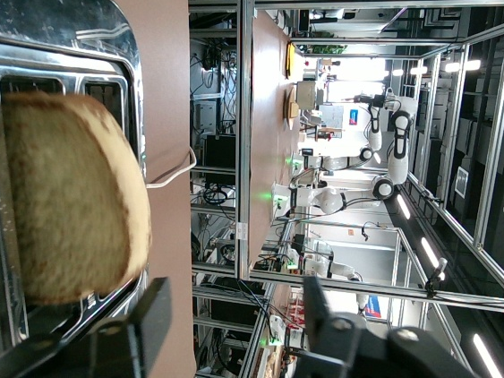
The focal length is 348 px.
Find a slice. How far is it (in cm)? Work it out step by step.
Pixel: (70, 199)
Opposite edges: (68, 92), (90, 294)
Size in pixels = √((90 − 68)² + (294 − 92)²) = 203 px
Actual size ≈ 9.5 cm
Distance = focal length × actual size ÷ size in pixels = 348 × 9.5 ÷ 203 = 16.3 cm
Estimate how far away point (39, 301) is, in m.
0.163
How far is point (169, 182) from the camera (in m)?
0.704
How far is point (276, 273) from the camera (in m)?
1.634
